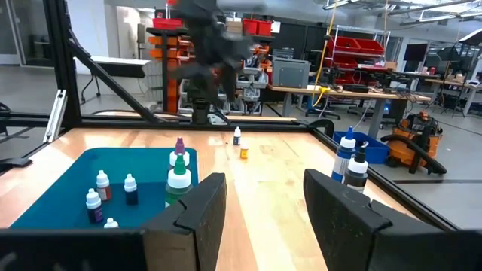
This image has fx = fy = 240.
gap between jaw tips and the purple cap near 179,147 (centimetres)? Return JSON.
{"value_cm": 25.3}

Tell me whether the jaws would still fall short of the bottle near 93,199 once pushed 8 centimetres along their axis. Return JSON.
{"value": true}

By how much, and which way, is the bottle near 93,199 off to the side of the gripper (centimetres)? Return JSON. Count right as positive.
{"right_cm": -21.2}

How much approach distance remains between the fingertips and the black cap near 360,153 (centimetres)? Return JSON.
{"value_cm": 25.5}

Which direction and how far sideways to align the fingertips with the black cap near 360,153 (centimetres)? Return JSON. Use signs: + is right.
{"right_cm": 17.7}

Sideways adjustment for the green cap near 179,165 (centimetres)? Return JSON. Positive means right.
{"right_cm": -8.6}

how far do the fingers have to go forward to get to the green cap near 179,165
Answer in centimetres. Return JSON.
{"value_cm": 16.9}

